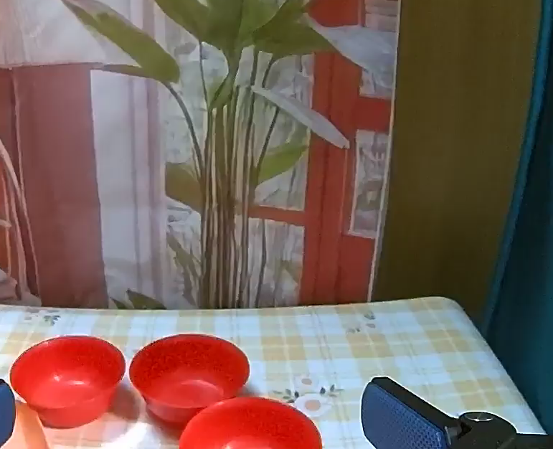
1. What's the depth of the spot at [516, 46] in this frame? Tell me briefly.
From the lens, the spot at [516, 46] is about 28.5 in away.
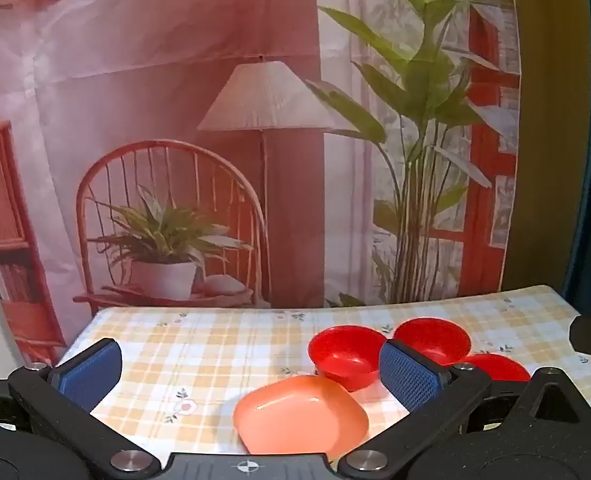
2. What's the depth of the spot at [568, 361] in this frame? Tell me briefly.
From the lens, the spot at [568, 361] is about 20.6 in away.
